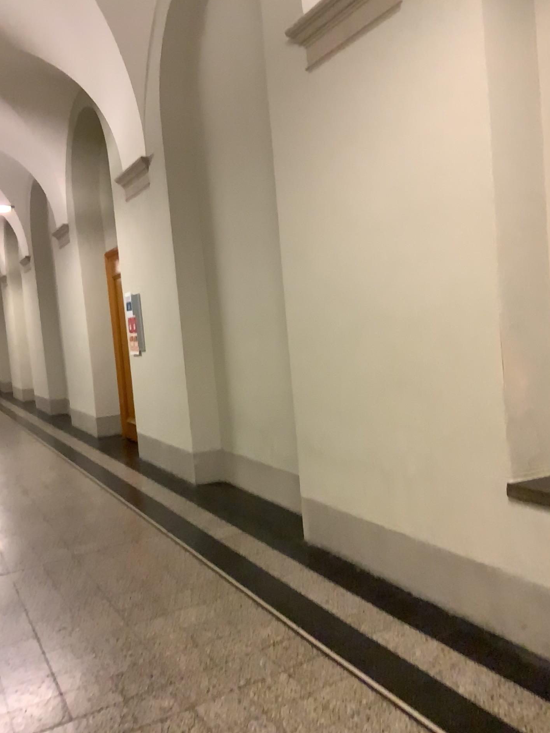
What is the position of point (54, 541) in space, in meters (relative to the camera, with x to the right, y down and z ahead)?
(-1.54, 1.22, 4.38)

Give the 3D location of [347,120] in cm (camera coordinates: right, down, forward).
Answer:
(37, -127, 321)

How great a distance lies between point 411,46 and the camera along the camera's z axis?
2775 millimetres

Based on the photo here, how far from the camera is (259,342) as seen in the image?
15.7ft

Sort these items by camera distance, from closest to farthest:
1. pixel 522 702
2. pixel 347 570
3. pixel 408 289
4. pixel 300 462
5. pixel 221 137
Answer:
pixel 522 702, pixel 408 289, pixel 347 570, pixel 300 462, pixel 221 137

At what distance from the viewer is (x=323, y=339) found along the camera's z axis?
3622 mm

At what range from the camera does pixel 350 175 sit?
3.23 m

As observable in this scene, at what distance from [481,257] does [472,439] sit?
2.56 ft

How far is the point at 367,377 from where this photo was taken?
3.31 m

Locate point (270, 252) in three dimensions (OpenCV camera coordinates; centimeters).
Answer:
(-3, -85, 461)

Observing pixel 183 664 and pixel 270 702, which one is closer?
pixel 270 702

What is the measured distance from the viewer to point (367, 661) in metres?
2.59

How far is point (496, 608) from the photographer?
2.70 m

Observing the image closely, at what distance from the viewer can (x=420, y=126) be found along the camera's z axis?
2776 mm

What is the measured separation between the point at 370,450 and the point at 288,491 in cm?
149

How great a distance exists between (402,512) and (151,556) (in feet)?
5.54

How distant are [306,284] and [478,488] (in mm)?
1592

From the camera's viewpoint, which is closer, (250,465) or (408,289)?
(408,289)

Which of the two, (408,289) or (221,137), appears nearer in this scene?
(408,289)

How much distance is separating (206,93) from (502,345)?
3.42 metres

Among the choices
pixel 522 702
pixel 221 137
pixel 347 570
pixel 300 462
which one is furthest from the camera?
pixel 221 137

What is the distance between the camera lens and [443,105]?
8.70ft

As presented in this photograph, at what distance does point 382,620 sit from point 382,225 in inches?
73.9
